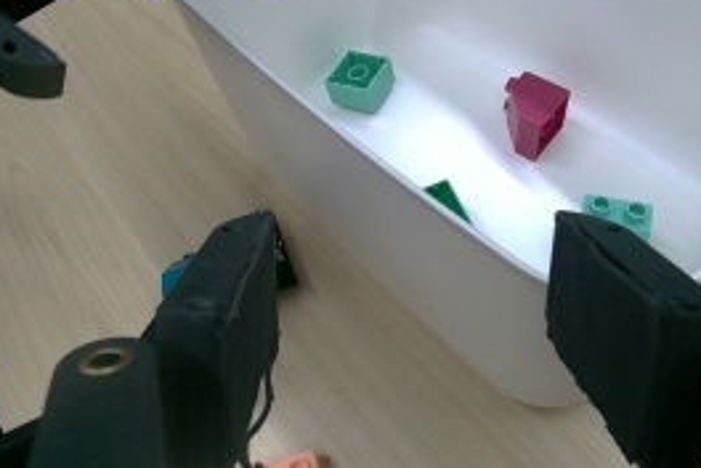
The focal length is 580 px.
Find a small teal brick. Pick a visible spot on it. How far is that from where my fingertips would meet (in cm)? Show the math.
Where the fingertips would meet: at (408, 248), depth ~ 11.2 cm
Small teal brick: at (362, 78), depth ~ 36.2 cm
Forward = object depth - fingertip depth = 36.2 - 11.2 = 25.0 cm
Right of the fingertips ~ -0.9 cm
Down from the fingertips ~ -9.2 cm
Total distance = sqrt(forward**2 + right**2 + down**2) = sqrt(25.0**2 + (-0.9)**2 + (-9.2)**2) = 26.7 cm
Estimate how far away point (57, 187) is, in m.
0.38
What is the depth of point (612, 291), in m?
0.08
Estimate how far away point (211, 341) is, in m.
0.07
